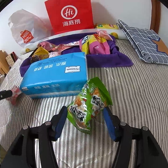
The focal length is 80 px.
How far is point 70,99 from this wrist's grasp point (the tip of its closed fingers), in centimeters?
5.3

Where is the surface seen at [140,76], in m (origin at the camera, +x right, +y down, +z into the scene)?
(0.156, -0.022, 0.179)

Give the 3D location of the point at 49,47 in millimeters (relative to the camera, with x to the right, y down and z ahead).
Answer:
(-148, -156, 296)

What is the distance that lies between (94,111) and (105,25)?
45.3cm

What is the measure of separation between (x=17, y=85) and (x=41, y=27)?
0.35m

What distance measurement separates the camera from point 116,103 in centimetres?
14.9

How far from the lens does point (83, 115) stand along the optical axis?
10.3 cm

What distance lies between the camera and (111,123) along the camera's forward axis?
0.08 meters

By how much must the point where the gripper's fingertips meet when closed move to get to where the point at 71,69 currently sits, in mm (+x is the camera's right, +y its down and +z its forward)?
(-26, -69, 10)

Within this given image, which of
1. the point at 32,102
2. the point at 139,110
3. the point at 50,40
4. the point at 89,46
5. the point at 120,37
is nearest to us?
the point at 139,110

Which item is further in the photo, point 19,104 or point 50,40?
point 50,40

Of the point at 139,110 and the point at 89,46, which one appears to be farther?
the point at 89,46

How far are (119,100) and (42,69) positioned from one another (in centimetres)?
17.5

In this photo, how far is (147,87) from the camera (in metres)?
0.16

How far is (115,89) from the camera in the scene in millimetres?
168

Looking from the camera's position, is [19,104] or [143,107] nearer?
[143,107]

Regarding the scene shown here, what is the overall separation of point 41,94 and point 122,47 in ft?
1.09

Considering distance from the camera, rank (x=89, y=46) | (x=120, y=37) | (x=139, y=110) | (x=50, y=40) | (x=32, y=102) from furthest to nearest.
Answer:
(x=50, y=40), (x=120, y=37), (x=89, y=46), (x=32, y=102), (x=139, y=110)

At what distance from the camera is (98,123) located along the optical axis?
0.427 ft

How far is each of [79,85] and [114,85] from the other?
88 millimetres

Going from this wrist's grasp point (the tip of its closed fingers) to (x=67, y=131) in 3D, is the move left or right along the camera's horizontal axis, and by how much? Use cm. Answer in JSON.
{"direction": "left", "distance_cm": 3.5}

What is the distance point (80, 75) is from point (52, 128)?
89 mm

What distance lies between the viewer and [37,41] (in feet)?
1.17

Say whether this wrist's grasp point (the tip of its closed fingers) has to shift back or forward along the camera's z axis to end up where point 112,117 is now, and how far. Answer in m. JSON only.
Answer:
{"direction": "back", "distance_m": 0.043}

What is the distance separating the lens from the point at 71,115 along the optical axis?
4.51 inches

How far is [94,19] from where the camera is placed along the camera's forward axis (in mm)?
388

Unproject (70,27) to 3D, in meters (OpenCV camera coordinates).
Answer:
(-0.074, -0.305, 0.345)
